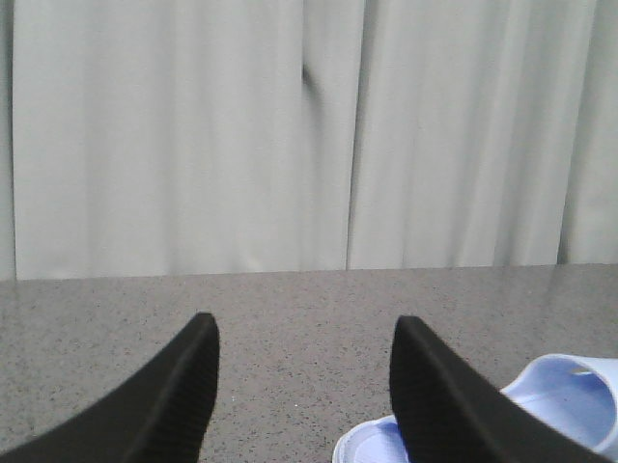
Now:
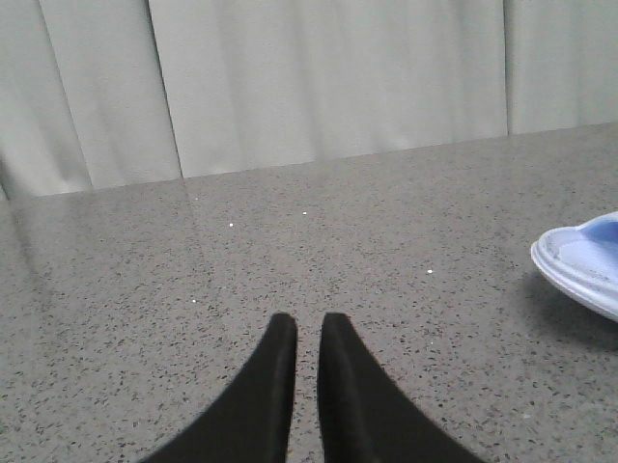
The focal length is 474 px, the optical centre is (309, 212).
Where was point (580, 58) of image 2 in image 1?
[406, 213]
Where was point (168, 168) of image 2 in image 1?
[2, 268]
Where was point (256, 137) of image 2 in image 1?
[108, 246]
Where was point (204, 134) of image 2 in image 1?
[49, 238]
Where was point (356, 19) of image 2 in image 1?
[225, 152]
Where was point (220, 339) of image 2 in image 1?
out of view
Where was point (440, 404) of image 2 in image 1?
out of view
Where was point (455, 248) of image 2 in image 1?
[280, 416]
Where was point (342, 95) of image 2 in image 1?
[203, 214]
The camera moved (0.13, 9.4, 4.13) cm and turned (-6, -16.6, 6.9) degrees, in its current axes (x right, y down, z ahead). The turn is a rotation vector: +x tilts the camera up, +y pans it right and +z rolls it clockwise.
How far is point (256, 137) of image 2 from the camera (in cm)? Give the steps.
In image 1: (108, 246)
Lens distortion: small
With the camera's turn undone = (108, 246) rotated by (6, 16.6, -6.9) degrees = (258, 210)
Parallax in y = 210 - 137 = 73 px
Pixels from centre = 210 - 212 = -2 px
Depth = (focal length * move down - pixels from centre * move ahead) / parallax = (474 * 9.4 - (-2) * 4.13) / 73 = (4455.6 - (-8.26)) / 73 = 4463.86 / 73 = 61.1 cm
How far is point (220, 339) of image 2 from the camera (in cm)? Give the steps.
In image 1: out of view, so can't triangulate
Depth: about 28.9 cm
